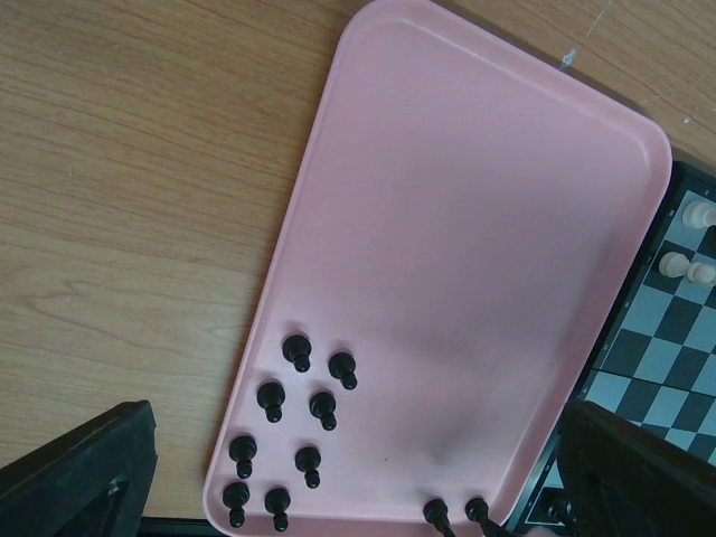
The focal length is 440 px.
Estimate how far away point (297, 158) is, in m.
0.218
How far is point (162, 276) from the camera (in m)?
0.216
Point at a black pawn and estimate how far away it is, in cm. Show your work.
Location: (341, 364)
Endpoints: (342, 352), (342, 385)
Span in pixels = 385 − 352 = 33 px
True span ≈ 1.8 cm
Distance = focal length × true span ÷ span in pixels = 440 × 1.8 ÷ 33 = 24.0 cm
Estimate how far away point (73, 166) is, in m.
0.192
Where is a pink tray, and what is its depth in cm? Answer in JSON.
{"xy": [478, 195], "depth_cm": 24.8}
